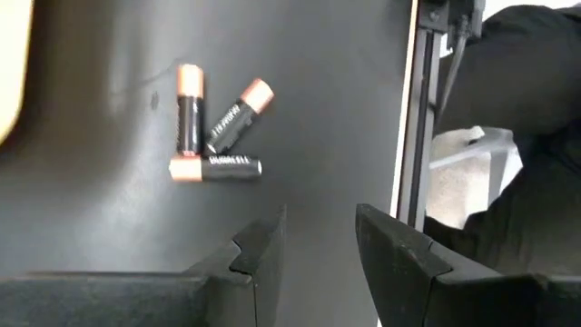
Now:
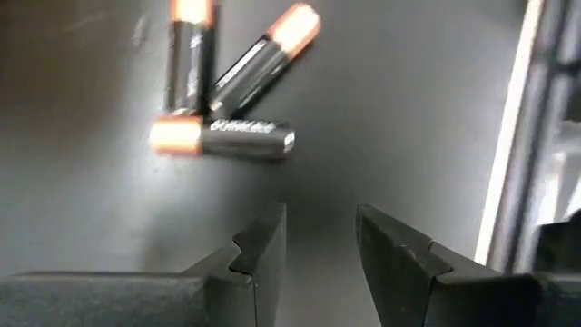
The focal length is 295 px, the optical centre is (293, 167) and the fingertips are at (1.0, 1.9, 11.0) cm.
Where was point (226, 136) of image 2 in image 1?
[219, 166]
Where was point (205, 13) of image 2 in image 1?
[200, 90]
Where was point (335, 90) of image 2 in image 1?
[287, 133]
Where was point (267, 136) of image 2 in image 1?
[245, 165]
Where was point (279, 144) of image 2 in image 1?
[254, 169]
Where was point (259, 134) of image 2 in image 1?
[240, 164]
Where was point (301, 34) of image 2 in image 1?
[262, 99]
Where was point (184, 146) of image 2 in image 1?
[191, 174]
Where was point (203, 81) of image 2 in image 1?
[200, 131]
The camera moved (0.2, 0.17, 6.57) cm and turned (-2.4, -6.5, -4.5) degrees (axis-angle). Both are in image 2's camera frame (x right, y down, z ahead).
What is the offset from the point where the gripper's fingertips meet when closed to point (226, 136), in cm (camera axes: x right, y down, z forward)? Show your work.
In image 1: (219, 166)
Lens distortion: small
Corrected for the turn = (219, 166) rotated by (2.4, 6.5, 4.5) degrees = (254, 149)
Shift in x = 254 - 226 = 28 px
Pixels from centre = 254 - 293 = -39 px
Depth = (focal length * move right - pixels from centre * move ahead) / shift = (295 * 0.2 - (-39) * 6.57) / 28 = (59 - (-256.23)) / 28 = 315.23 / 28 = 11.3 cm
Right of the camera = (x - centre x) * depth / focal length = (226 - 293) * 11.3 / 295 = -2.6 cm
Down from the camera = (y - centre y) * depth / focal length = (136 - 167) * 11.3 / 295 = -1.2 cm
From the fingertips = (right, down, depth) - fingertips = (-2.6, -1.2, 11.3) - (1.0, 1.9, 11.0) = (-3.6, -3.1, 0.3) cm
Between the fingers? no
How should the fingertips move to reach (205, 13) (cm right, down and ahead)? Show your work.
In image 1: (200, 90)
Lens distortion: small
Corrected for the turn = (200, 90) rotated by (2.4, 6.5, 4.5) degrees = (241, 73)
Shift in y = 73 - 13 = 60 px
Pixels from centre = 73 - 167 = -94 px
Depth = (focal length * move down - pixels from centre * move ahead) / shift = (295 * 0.17 - (-94) * 6.57) / 60 = (50.15 - (-617.58)) / 60 = 667.73 / 60 = 11.1 cm
Right of the camera = (x - centre x) * depth / focal length = (205 - 293) * 11.1 / 295 = -3.3 cm
Down from the camera = (y - centre y) * depth / focal length = (13 - 167) * 11.1 / 295 = -5.8 cm
From the fingertips = (right, down, depth) - fingertips = (-3.3, -5.8, 11.1) - (1.0, 1.9, 11.0) = (-4.3, -7.7, 0.1) cm
Between the fingers? no
